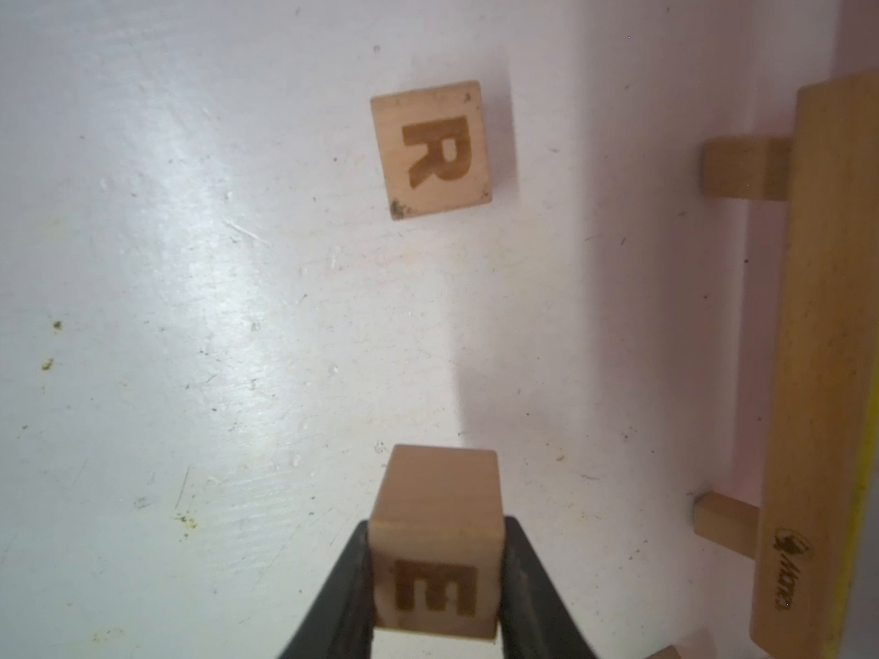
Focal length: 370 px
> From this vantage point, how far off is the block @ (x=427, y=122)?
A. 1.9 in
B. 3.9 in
B
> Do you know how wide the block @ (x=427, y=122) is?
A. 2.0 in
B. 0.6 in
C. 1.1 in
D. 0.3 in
C
